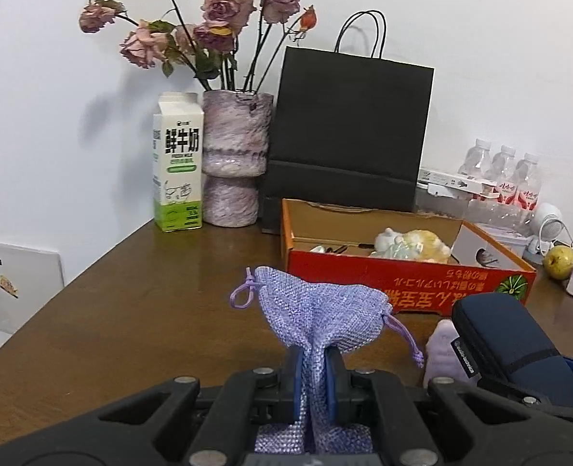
Prompt: Would you say the spot at pixel column 273, row 337 or the lilac woven drawstring pouch near column 326, row 314 is farther from the camera?
Response: The spot at pixel column 273, row 337.

Prompt: Is the gap between the camera and the spot at pixel column 176, row 449 smaller than 4 centimetres?
Response: No.

Prompt: farther from camera: the spot at pixel column 352, row 299 or the spot at pixel column 437, row 33?
Response: The spot at pixel column 437, row 33.

Prompt: Judging from the image, how far is the lilac woven drawstring pouch near column 326, row 314 from the spot at pixel column 48, row 367 in centimeters? Round it. Don't use digits.
Response: Twenty-six centimetres.

Prompt: Estimate the distance that separates the spot at pixel column 273, row 337 and the spot at pixel column 352, row 299. Use centimeters. Round it. Don't use digits.
Response: Eighteen centimetres.

